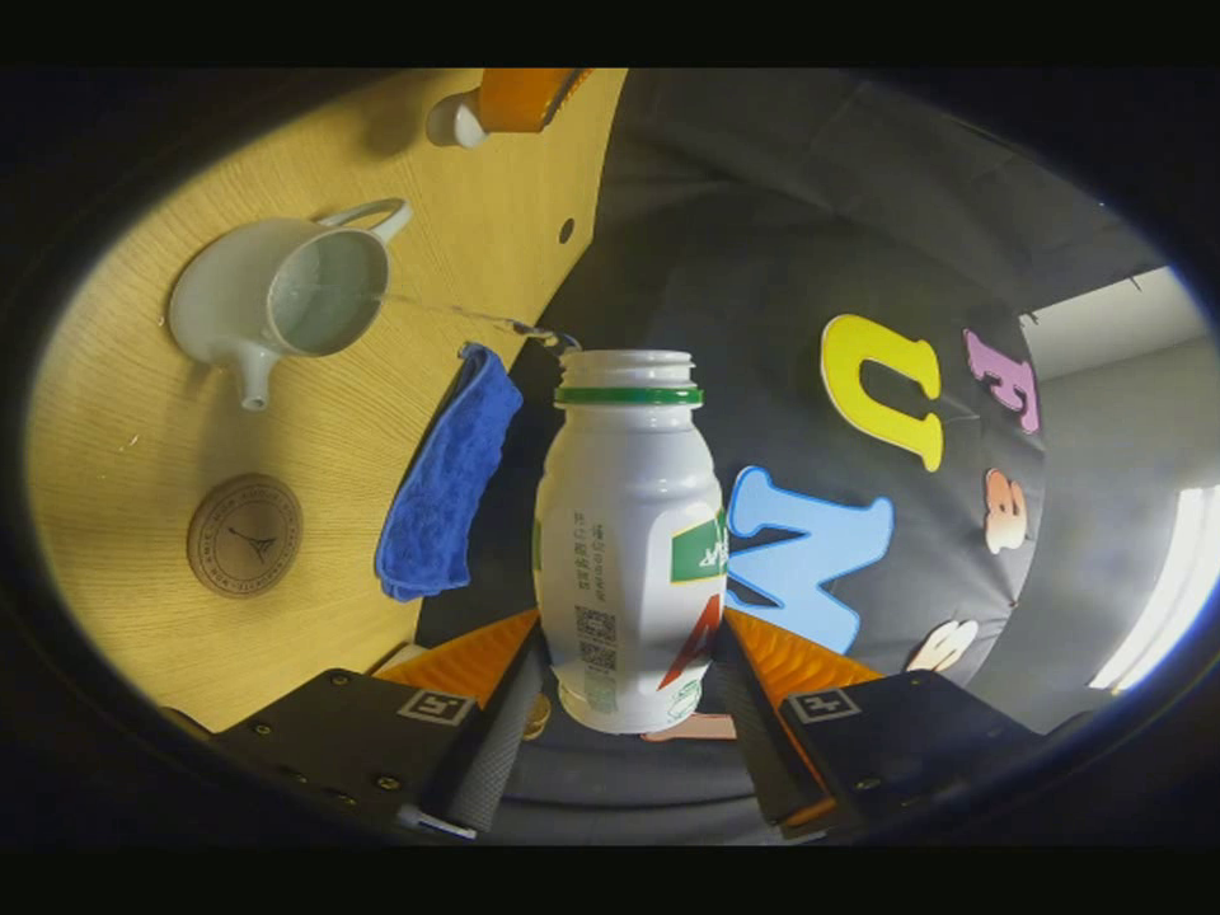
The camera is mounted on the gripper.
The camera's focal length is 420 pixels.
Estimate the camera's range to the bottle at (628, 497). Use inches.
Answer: 3.8 in
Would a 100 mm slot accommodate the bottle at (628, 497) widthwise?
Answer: yes
